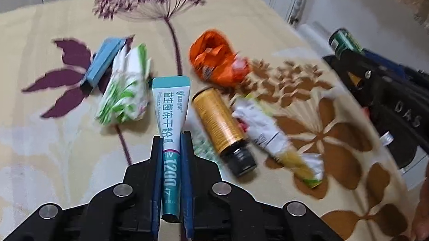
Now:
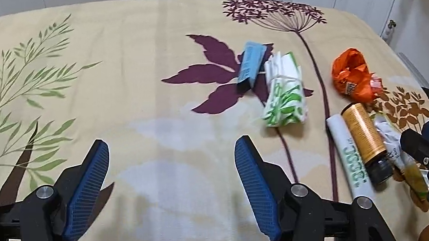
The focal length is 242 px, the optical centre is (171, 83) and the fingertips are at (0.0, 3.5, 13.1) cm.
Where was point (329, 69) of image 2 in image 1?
[188, 55]
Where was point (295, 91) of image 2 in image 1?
[131, 87]
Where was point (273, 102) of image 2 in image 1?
[105, 101]
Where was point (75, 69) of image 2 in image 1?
out of view
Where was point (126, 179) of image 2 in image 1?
out of view
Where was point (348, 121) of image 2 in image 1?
[198, 110]
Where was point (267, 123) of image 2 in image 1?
[102, 122]
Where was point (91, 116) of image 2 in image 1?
out of view
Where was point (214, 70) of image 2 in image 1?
[67, 73]
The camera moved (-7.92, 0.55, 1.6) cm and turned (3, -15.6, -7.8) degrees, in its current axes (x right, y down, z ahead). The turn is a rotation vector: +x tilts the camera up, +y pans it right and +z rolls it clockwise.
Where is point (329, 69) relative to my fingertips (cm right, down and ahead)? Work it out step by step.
In image 1: (188, 55)
Lens distortion: too large to triangulate
Depth ≈ 22.6 cm
Right of the camera ≈ 17.6 cm
Down from the camera ≈ -1.5 cm
From the fingertips = (right, down, depth) − fingertips = (17.6, -1.5, 22.6) − (0.0, 3.5, 13.1) = (17.6, -5.0, 9.5) cm
Between the fingers? no
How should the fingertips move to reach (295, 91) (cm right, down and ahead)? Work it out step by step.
In image 1: (131, 87)
Lens distortion: too large to triangulate
Depth ≈ 17.0 cm
Right of the camera ≈ 9.7 cm
Down from the camera ≈ 0.6 cm
From the fingertips = (right, down, depth) − fingertips = (9.7, 0.6, 17.0) − (0.0, 3.5, 13.1) = (9.7, -2.9, 3.9) cm
Between the fingers? no
